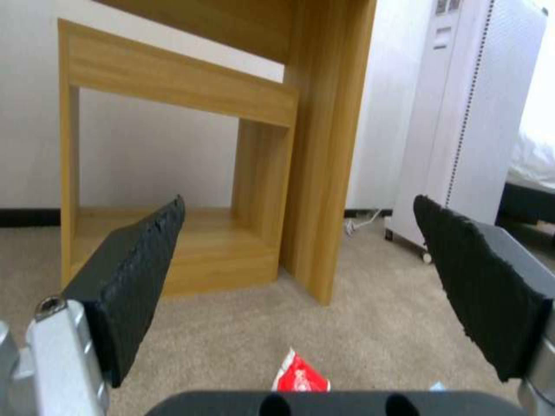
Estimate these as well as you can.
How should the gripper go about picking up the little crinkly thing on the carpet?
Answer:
Close the fingers gently around it close to the floor, since it looks light and easy to crush.
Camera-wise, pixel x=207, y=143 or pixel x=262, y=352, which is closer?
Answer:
pixel x=262, y=352
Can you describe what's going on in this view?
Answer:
A gripper with two black-padded fingers is held low over a beige carpeted floor, with a small red and white item lying just ahead of it. Behind that stands a light wood-coloured piece of furniture with an open compartment. A tall white appliance-like unit on casters is off to the right, near a white wall.
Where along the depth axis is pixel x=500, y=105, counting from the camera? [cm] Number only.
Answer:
127.7
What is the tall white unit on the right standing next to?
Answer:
It stands on the carpet to the right of the wooden furniture.
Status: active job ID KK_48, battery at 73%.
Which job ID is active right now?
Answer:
KK_48
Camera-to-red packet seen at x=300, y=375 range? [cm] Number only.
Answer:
52.2
